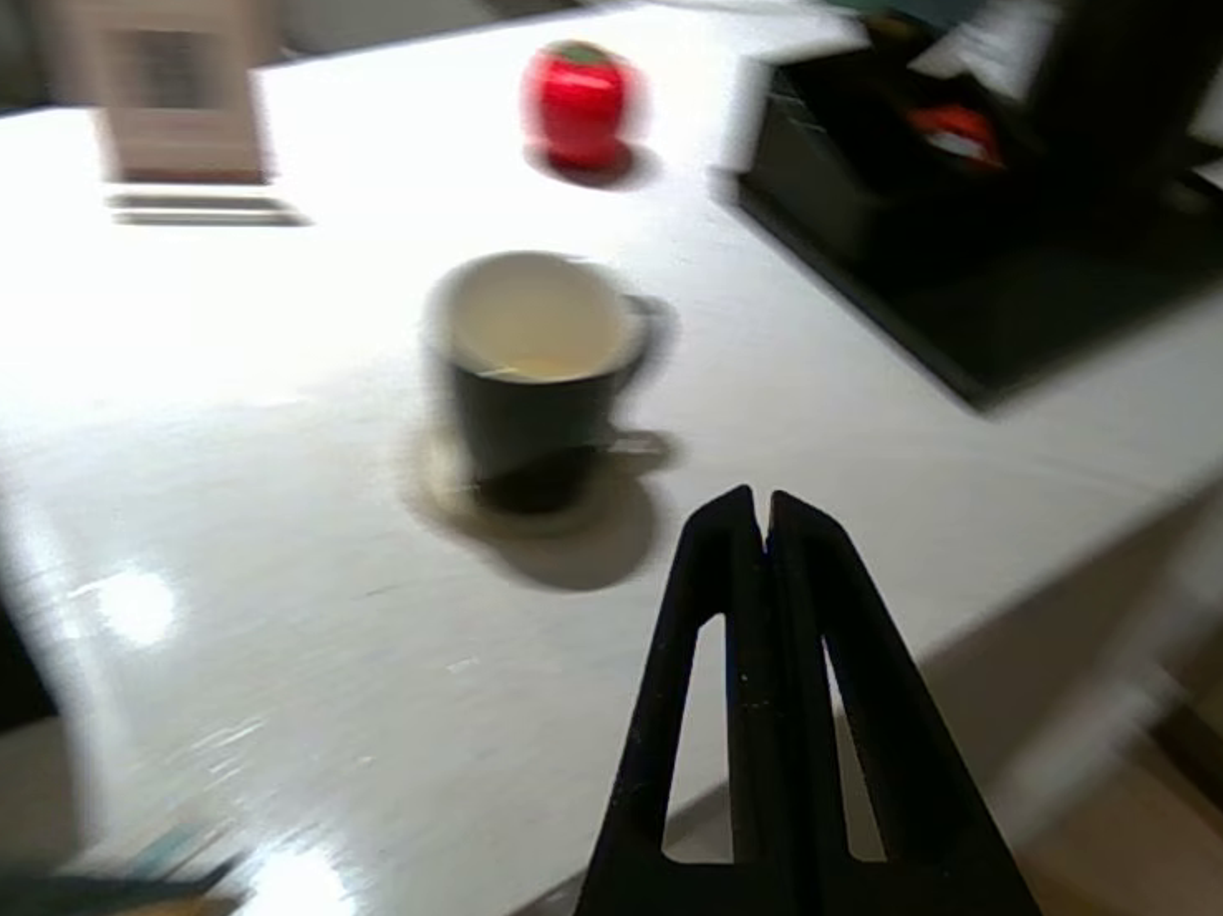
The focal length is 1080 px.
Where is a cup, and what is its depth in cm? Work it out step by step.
Position in the image: (539, 325)
Endpoints: (471, 477), (573, 260)
Span in pixels = sqrt((573 - 471)**2 + (477 - 260)**2) = 240 px
True span ~ 11.0 cm
Distance from the camera = focal length * true span / span in pixels = 1080 * 11.0 / 240 = 49.5 cm
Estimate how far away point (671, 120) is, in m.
0.77
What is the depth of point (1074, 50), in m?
0.66
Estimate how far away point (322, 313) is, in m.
0.59
